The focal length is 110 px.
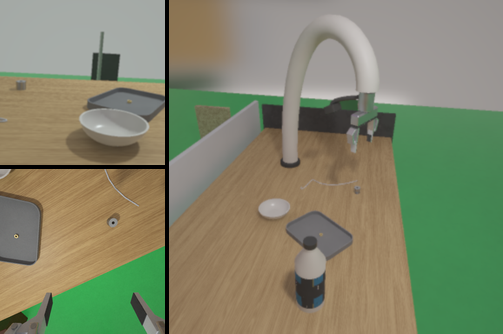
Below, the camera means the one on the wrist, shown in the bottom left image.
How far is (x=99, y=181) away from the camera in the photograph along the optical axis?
11.52 inches

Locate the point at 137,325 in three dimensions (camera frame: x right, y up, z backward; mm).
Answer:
(876, -1173, -1779)

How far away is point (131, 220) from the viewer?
13.34 inches

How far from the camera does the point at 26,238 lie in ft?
1.101

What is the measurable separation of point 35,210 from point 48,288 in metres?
0.278

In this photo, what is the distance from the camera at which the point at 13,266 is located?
373mm

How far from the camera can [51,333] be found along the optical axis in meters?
1.729

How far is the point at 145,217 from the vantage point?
339mm

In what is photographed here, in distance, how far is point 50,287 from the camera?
0.417 meters

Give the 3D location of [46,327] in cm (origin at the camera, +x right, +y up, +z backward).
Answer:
(-54.0, -114.3, -166.4)

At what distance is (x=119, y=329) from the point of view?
179.6 cm

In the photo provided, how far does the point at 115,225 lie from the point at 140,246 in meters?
0.126

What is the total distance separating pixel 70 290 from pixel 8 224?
1252mm

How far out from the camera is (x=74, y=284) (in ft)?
1.377

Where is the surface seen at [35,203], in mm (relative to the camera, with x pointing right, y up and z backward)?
(-131, 133, -302)

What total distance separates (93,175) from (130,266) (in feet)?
4.072

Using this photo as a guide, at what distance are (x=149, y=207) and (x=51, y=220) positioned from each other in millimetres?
290
